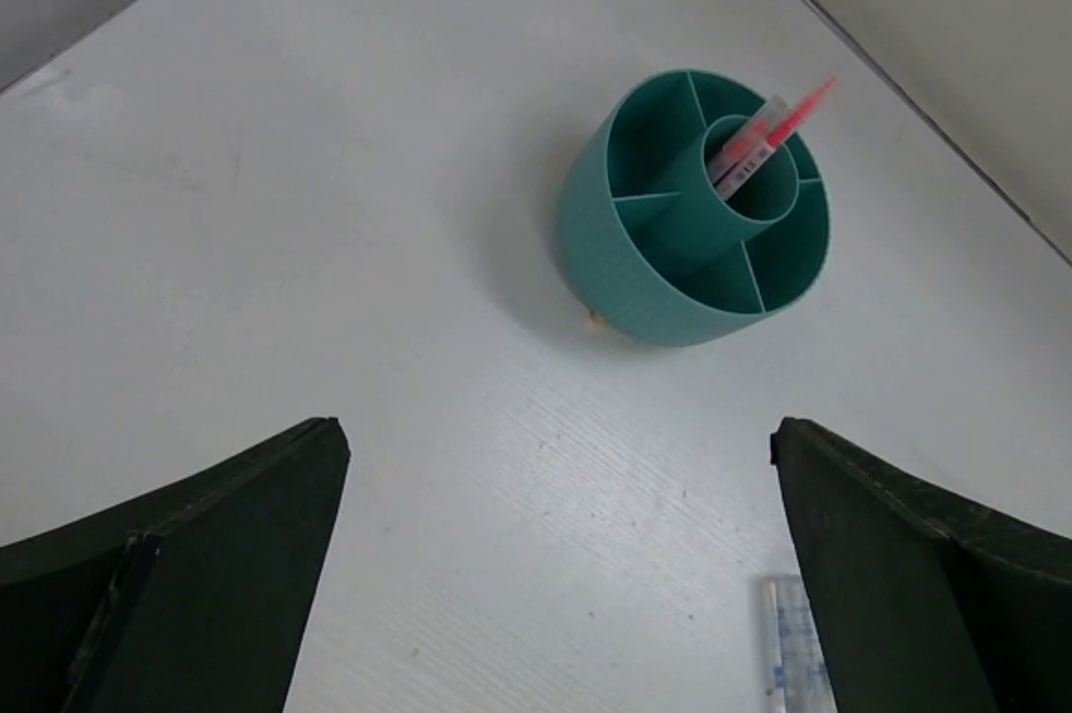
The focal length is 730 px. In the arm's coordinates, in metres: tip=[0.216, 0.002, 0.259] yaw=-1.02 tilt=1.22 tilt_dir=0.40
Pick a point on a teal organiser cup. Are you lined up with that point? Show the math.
Teal organiser cup: at (682, 266)
Where the gripper would land if lowered straight down: (385, 520)
Gap right in the image ≈ 0.152 m
Gap up in the image ≈ 0.146 m
Image right, in the arm's axes = (cos(yaw), sin(yaw)) = (cos(-1.02), sin(-1.02)) = (0.523, -0.852)
Image up, in the arm's axes = (-sin(yaw), cos(yaw)) = (0.852, 0.523)
Move = gap right × image right + gap up × image up = 0.152 × (0.523, -0.852) + 0.146 × (0.852, 0.523) = (0.204, -0.053) m
Goal = tip + move = (0.216, 0.002) + (0.204, -0.053) = (0.420, -0.051) m
Distance to move = √(0.204² + (-0.053)²) = 0.211 m
Lined up (within 0.02 m)? 0.211 ≥ 0.02, so no
